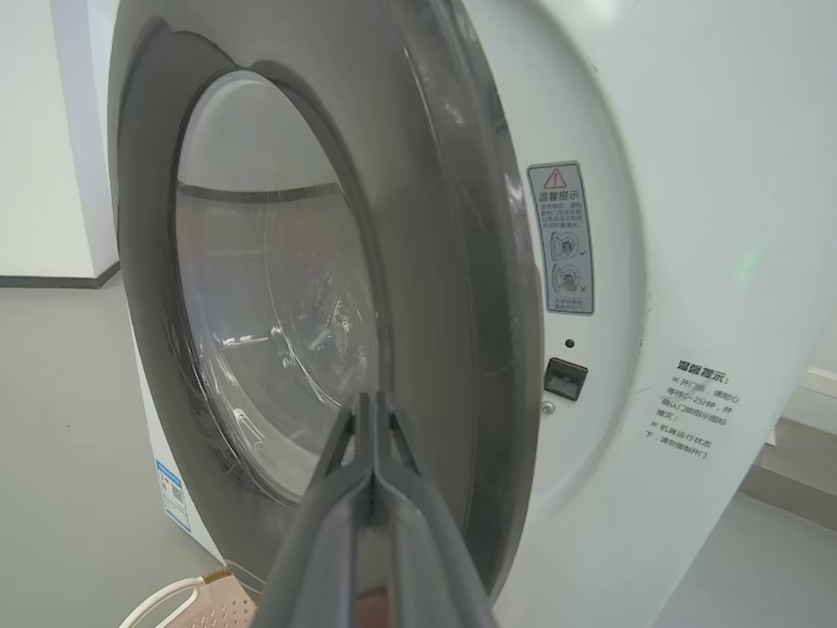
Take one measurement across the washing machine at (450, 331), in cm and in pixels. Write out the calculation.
Physical size ≈ 50.2 cm
Edges: (134, 331), (819, 331)
Size in pixels = 819 - 134 = 685 px
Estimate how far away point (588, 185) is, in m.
0.221
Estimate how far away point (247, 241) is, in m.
0.419
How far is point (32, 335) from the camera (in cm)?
120.3
